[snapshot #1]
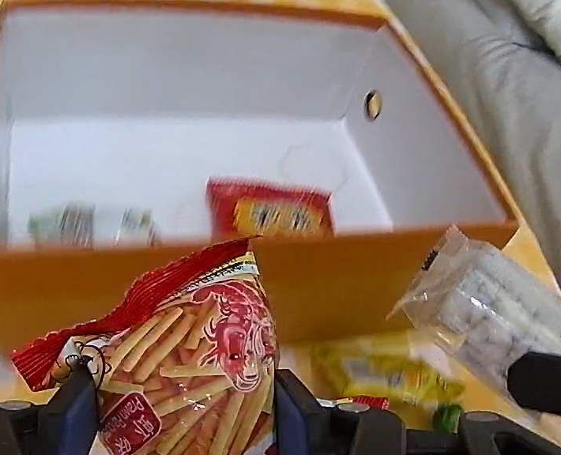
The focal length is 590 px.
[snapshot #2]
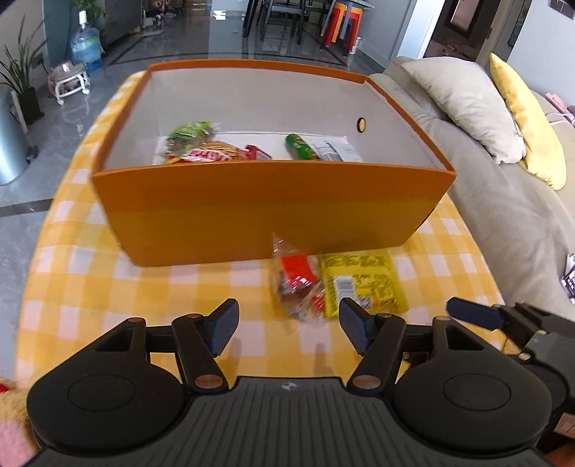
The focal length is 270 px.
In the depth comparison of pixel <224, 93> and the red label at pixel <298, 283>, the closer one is the red label at pixel <298, 283>.
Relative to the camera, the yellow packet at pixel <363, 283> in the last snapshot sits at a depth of 9.4 inches.
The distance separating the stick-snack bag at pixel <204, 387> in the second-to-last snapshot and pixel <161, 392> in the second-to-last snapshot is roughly 0.4 inches.
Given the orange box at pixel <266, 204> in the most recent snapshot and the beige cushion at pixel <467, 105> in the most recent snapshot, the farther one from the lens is the beige cushion.
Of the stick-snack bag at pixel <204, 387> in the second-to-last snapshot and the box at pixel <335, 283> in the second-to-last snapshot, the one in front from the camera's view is the stick-snack bag.
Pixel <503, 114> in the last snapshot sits 20.4 inches from the camera.
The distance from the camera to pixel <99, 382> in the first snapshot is 5.3 inches.
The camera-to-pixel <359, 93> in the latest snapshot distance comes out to 13.2 inches.
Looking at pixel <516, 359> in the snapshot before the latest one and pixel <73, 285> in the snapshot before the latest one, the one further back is pixel <73, 285> in the snapshot before the latest one.
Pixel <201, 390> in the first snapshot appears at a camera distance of 5.3 inches.
